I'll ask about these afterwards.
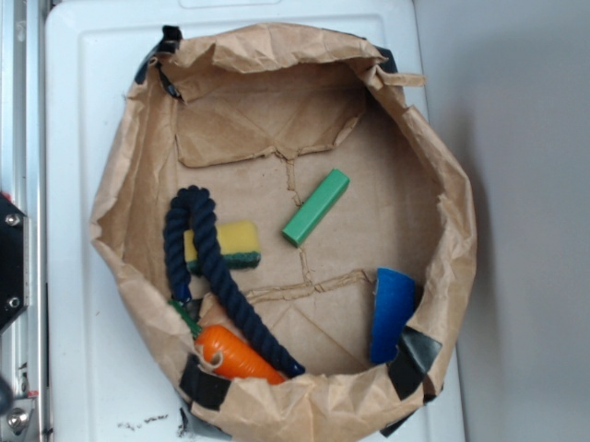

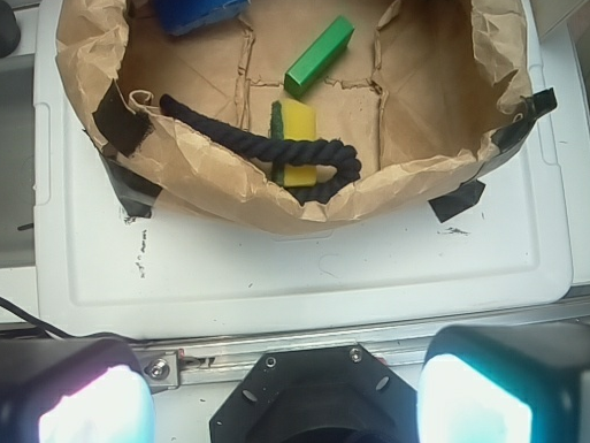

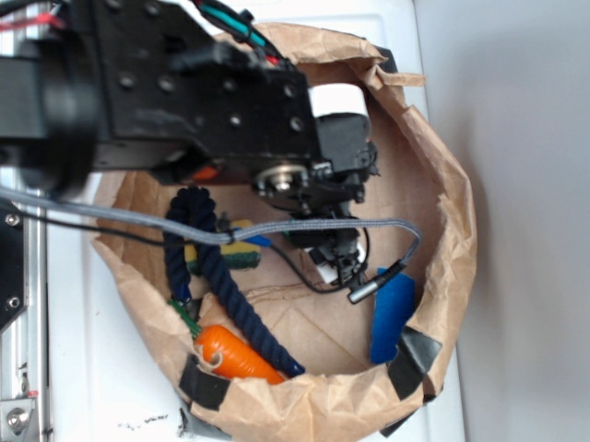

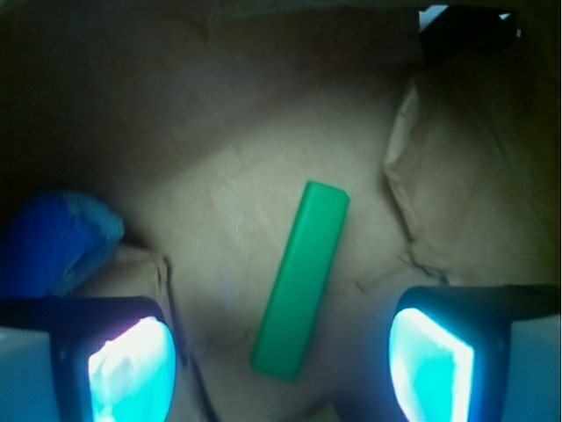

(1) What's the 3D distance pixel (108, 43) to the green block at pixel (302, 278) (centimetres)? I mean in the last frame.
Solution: 9.3
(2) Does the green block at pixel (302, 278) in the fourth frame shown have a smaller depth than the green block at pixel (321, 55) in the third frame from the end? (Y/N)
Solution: Y
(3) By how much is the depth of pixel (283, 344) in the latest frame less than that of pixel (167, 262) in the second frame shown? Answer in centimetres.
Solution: 19.2
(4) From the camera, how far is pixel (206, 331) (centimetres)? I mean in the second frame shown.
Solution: 27.6
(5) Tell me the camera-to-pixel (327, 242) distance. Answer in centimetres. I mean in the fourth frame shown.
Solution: 9.0
